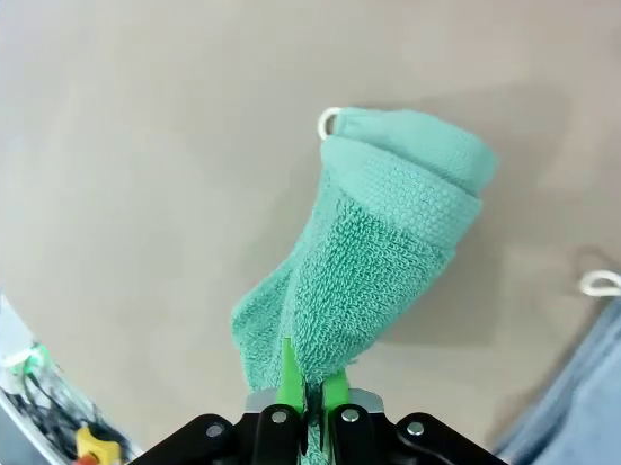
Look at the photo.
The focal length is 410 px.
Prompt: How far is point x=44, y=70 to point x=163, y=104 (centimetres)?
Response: 24.8 centimetres

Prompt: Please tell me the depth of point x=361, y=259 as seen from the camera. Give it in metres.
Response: Depth: 0.137 metres.

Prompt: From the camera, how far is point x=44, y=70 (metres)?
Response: About 0.422 metres from the camera.

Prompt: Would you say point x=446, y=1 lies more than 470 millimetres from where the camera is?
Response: nope

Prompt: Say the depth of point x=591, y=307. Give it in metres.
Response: I'd say 0.225 metres.

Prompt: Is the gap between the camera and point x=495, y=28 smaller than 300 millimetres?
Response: yep

